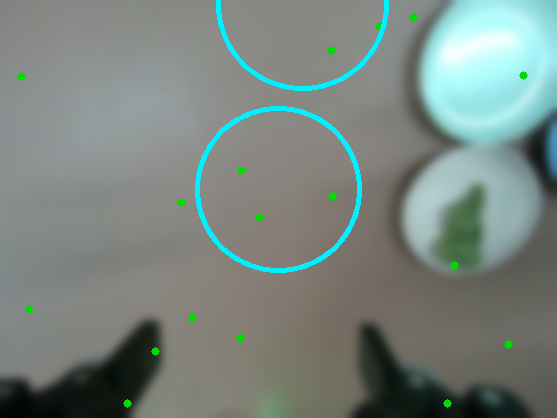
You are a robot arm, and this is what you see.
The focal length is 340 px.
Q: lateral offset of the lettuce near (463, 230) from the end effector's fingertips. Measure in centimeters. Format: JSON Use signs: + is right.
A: {"right_cm": 27.4}
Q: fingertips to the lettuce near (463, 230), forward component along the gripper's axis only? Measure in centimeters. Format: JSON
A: {"estimate_cm": 32.5}
